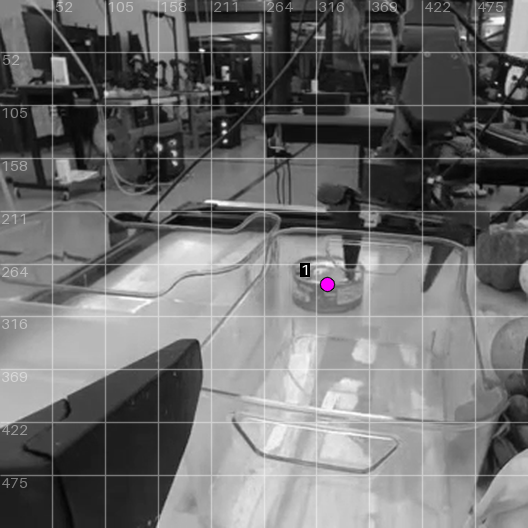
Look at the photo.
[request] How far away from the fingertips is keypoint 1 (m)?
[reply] 0.375 m
